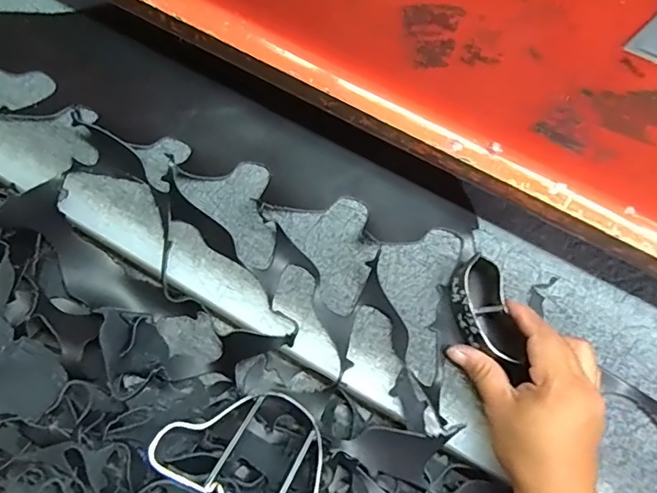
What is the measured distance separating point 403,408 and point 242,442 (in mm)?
127

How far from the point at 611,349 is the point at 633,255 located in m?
0.09

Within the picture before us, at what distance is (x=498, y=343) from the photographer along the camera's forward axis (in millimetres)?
420

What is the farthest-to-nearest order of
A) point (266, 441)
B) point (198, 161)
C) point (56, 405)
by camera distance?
point (198, 161) > point (266, 441) > point (56, 405)

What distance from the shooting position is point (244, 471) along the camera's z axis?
403 millimetres

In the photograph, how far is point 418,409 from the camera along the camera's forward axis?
0.41 m

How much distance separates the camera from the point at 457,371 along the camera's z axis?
17.12 inches

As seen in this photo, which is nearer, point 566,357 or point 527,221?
point 566,357

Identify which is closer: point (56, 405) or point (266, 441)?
point (56, 405)

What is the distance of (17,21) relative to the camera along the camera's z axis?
44.6 cm

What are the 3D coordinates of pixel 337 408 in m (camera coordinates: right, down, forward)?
(0.004, 0.133, 0.433)

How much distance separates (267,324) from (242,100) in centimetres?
21.0

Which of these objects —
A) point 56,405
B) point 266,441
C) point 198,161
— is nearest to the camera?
point 56,405

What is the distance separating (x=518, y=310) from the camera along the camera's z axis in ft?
1.35

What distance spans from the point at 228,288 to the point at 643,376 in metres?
0.35

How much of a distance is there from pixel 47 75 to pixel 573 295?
20.40 inches

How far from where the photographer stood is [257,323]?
407 mm

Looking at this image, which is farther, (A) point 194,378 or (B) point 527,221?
(B) point 527,221

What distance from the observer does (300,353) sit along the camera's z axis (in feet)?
1.35

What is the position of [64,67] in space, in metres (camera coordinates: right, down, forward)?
(-0.254, -0.172, 0.446)

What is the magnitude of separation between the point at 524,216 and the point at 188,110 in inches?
12.69

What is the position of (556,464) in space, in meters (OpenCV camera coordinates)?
(0.145, 0.141, 0.363)

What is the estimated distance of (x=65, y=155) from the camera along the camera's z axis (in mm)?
419
